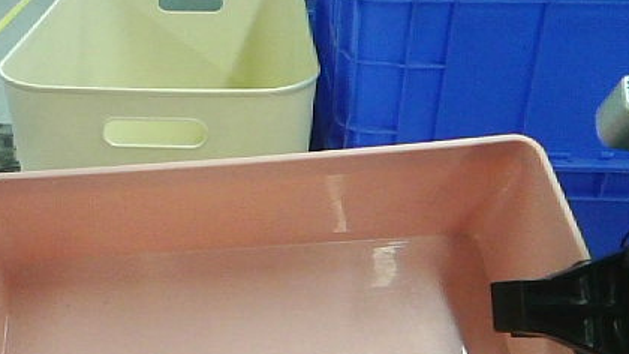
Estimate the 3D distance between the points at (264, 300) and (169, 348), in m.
0.065
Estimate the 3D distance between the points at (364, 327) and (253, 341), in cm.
6.8
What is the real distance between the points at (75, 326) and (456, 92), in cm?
32.6
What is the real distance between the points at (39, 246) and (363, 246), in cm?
20.5
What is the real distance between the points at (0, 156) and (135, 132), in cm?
17.8
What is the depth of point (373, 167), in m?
0.407
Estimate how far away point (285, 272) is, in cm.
46.8
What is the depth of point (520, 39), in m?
0.542
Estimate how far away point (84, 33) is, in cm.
85.7
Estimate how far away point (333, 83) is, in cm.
59.3
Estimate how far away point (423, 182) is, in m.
0.424
